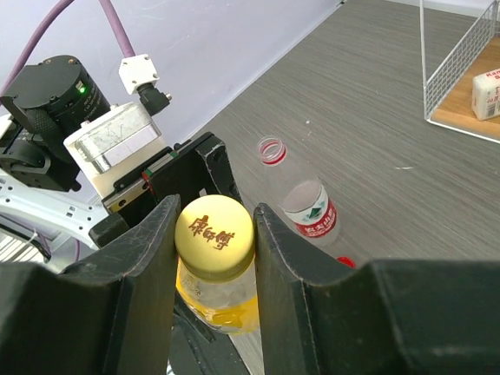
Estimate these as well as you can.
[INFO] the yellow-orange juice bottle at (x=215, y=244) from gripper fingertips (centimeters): 3
